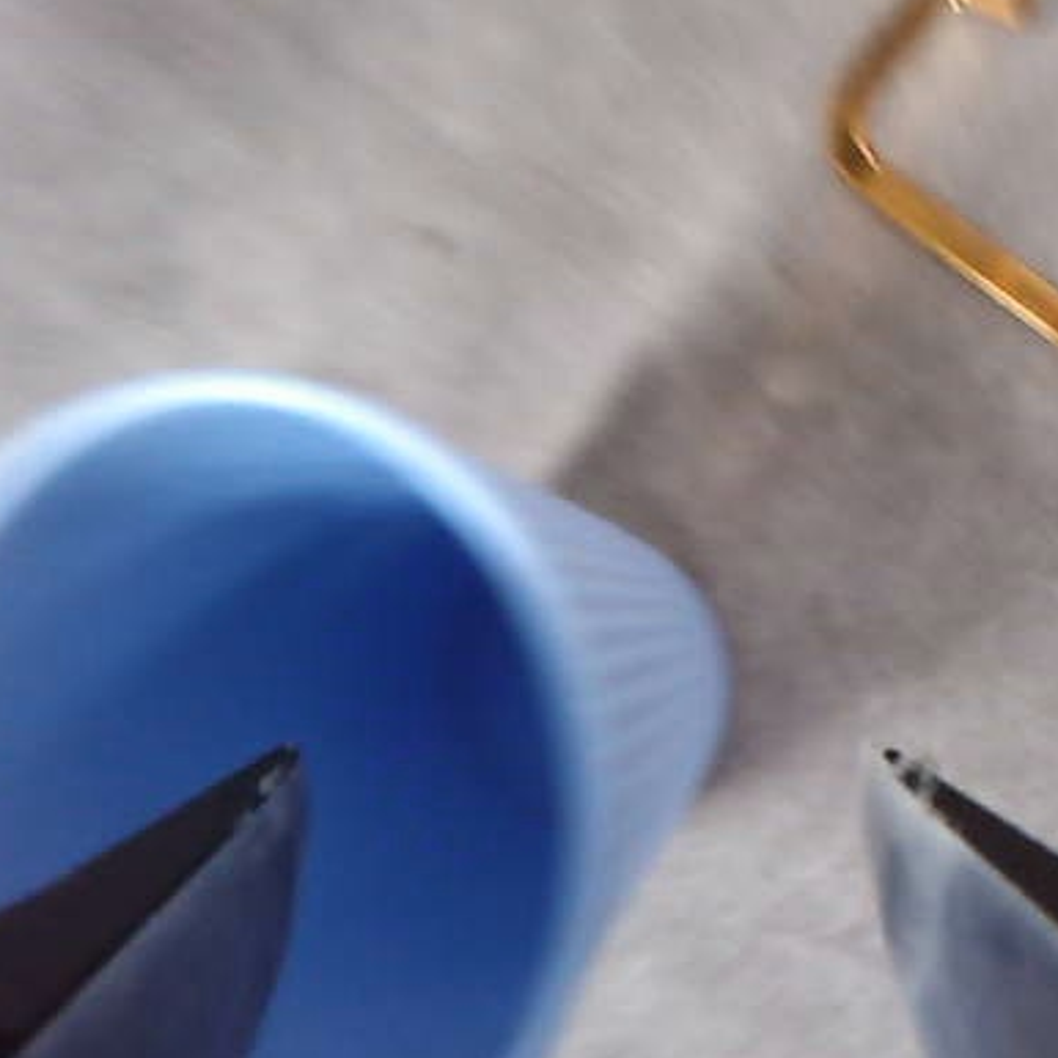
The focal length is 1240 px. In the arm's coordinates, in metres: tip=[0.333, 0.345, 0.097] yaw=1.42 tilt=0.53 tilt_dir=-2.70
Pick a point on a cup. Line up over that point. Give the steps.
Cup: at (201, 707)
Where the gripper would land: (620, 773)
Offset right in the image ≈ -0.066 m
Offset up in the image ≈ 0.003 m
Image right, in the arm's axes = (cos(yaw), sin(yaw)) = (cos(1.42), sin(1.42)) = (0.150, 0.989)
Image up, in the arm's axes = (-sin(yaw), cos(yaw)) = (-0.989, 0.150)
Move = offset right × image right + offset up × image up = -0.066 × (0.150, 0.989) + 0.003 × (-0.989, 0.150) = (-0.013, -0.065) m
Goal = tip + move = (0.333, 0.345) + (-0.013, -0.065) = (0.320, 0.280) m
Length of the move = √((-0.013)² + (-0.065)²) = 0.066 m
Lined up to begin with (within 0.02 m)? 0.066 ≥ 0.02, so no
